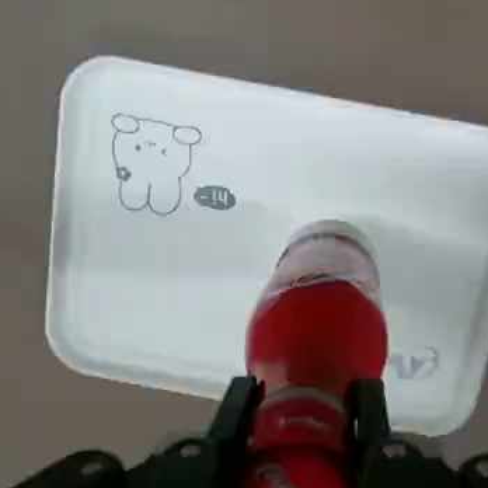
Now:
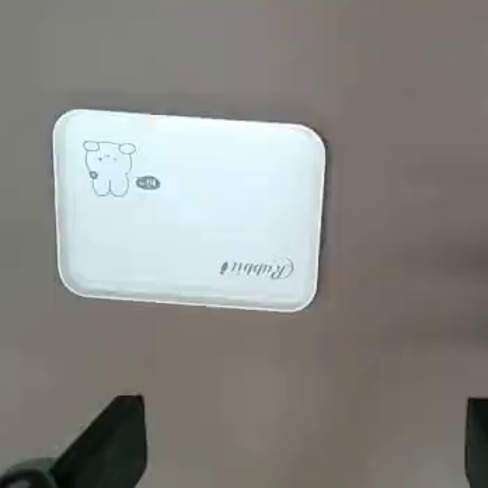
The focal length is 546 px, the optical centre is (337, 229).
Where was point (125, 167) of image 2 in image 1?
[179, 166]
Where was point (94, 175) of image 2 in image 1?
[124, 175]
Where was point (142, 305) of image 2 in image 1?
[176, 393]
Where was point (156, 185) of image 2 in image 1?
[227, 203]
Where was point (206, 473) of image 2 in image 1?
out of view
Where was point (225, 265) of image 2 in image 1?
hidden
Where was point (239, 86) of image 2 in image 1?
[398, 49]
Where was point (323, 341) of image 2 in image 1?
hidden
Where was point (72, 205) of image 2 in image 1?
[79, 219]
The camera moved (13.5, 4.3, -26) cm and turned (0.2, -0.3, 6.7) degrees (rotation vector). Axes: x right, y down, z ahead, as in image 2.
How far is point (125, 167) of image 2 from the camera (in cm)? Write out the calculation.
In image 1: (179, 166)
Lens distortion: small
Corrected for the turn = (179, 166) rotated by (-0.2, 0.3, -6.7) degrees = (176, 187)
Parallax in x = 176 − 125 = 51 px
Pixels from centre = 176 − 337 = -161 px
Depth = (focal length × move right − pixels from centre × move ahead) ÷ parallax = (546 × 13.5 − (-161) × (-26)) ÷ 51 = (7371 − 4186) ÷ 51 = 3185 ÷ 51 = 62.5 cm
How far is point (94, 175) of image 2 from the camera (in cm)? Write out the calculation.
In image 1: (124, 175)
Lens distortion: small
Corrected for the turn = (124, 175) rotated by (-0.2, 0.3, -6.7) degrees = (123, 202)
Parallax in x = 123 − 94 = 29 px
Pixels from centre = 123 − 337 = -214 px
Depth = (focal length × move right − pixels from centre × move ahead) ÷ parallax = (546 × 13.5 − (-214) × (-26)) ÷ 29 = (7371 − 5564) ÷ 29 = 1807 ÷ 29 = 62.3 cm
